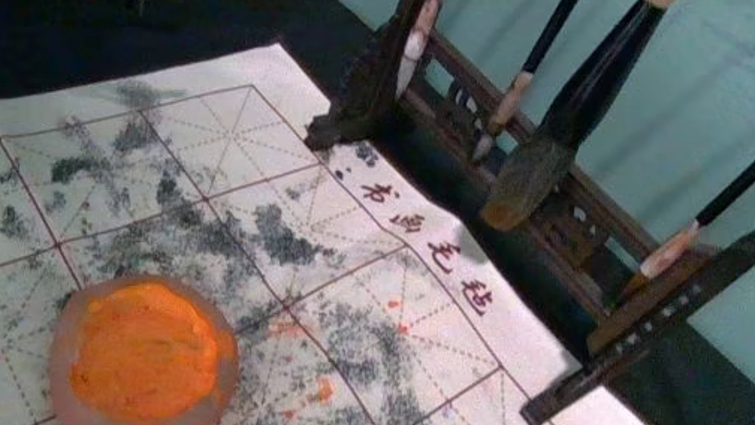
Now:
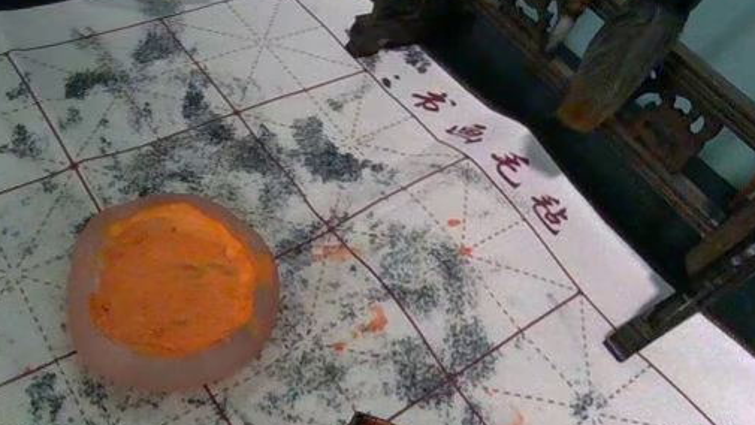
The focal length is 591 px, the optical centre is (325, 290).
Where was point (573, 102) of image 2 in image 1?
[492, 207]
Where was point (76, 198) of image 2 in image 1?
[59, 275]
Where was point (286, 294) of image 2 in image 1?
[244, 366]
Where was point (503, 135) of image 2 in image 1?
[438, 225]
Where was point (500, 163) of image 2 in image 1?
[435, 251]
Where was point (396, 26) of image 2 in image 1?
[349, 125]
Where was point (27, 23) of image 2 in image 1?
[18, 111]
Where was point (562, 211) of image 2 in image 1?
[488, 295]
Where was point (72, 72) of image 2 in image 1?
[58, 158]
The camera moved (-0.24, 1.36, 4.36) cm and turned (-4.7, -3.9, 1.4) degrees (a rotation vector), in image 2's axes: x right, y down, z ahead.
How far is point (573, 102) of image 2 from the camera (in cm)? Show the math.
Match in image 1: (492, 207)
Lens distortion: small
Corrected for the turn = (492, 207) rotated by (4.7, 3.9, -1.4) degrees = (537, 150)
Disparity in y = 150 − 102 = 48 px
Pixels from centre = 150 − 290 = -140 px
Depth = (focal length × move down − pixels from centre × move ahead) / disparity = (591 × 1.36 − (-140) × 4.36) / 48 = (803.76 − (-610.4)) / 48 = 1414.16 / 48 = 29.5 cm
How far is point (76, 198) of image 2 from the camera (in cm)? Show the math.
Match in image 1: (59, 275)
Lens distortion: small
Corrected for the turn = (59, 275) rotated by (4.7, 3.9, -1.4) degrees = (104, 233)
Disparity in y = 233 − 198 = 35 px
Pixels from centre = 233 − 290 = -57 px
Depth = (focal length × move down − pixels from centre × move ahead) / disparity = (591 × 1.36 − (-57) × 4.36) / 35 = (803.76 − (-248.52)) / 35 = 1052.28 / 35 = 30.1 cm
